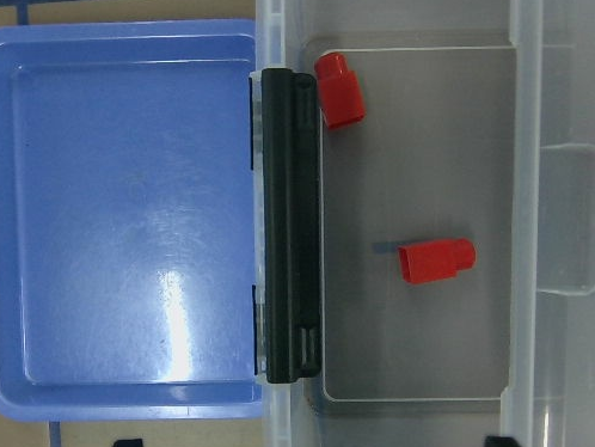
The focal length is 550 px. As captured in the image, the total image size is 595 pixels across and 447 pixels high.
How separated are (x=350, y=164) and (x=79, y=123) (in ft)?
0.796

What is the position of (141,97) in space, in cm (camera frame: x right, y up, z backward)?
(-13.8, 11.1, -48.7)

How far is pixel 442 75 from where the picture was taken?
0.492m

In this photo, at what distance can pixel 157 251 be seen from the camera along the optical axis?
488 millimetres

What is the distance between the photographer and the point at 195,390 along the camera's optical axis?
484mm

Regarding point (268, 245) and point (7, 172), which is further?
point (7, 172)

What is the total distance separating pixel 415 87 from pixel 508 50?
0.087 metres

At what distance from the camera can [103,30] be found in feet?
1.522

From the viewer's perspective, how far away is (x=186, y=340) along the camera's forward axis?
48.9 centimetres

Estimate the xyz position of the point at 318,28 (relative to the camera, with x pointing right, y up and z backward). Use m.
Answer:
(0.018, 0.170, -0.489)

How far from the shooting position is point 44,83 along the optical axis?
485 millimetres

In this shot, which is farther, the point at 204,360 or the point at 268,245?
the point at 204,360

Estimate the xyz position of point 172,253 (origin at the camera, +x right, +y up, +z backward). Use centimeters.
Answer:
(-11.1, -2.7, -48.8)

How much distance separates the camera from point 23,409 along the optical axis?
1.507 ft

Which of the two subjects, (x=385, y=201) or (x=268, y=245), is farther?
(x=385, y=201)

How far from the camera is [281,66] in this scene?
320 mm

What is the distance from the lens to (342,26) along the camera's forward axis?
1.607ft

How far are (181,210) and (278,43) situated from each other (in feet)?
0.695

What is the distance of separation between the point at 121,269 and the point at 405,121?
28.3 cm

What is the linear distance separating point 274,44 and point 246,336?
26.6cm

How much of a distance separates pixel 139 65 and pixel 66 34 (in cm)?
6.3
